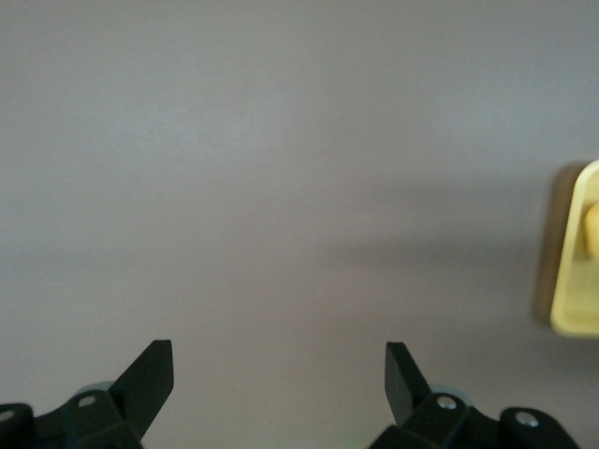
<question>Tell me the distance from the viewpoint to the spot at pixel 499,269.</question>
<answer>I'd say 21.6 inches.</answer>
<question>Quick one: depth of the spot at pixel 516,84?</question>
<answer>Around 19.6 inches.</answer>
<question>Say the depth of the spot at pixel 170,228.</question>
<answer>It's about 22.4 inches away.</answer>
<question>Depth to the spot at pixel 510,295, please.</question>
<answer>21.9 inches or so.</answer>
